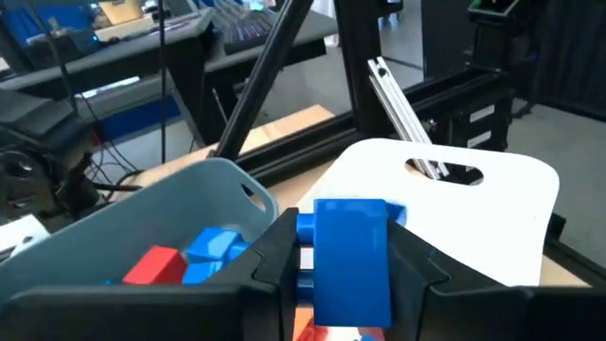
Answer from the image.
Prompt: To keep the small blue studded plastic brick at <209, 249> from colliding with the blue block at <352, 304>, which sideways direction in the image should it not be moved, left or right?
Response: right

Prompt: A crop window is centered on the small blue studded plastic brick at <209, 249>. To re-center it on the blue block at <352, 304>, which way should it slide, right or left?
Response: right

